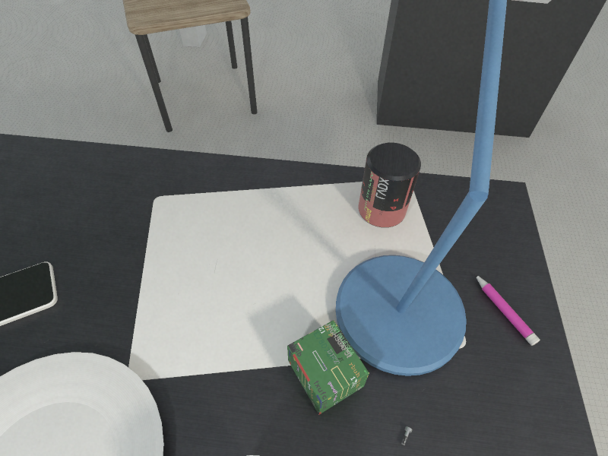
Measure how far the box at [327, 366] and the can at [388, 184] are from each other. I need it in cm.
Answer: 24.8
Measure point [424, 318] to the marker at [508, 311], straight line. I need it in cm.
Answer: 11.4
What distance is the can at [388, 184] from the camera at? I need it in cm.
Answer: 55.5
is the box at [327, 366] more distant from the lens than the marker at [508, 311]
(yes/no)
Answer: No.
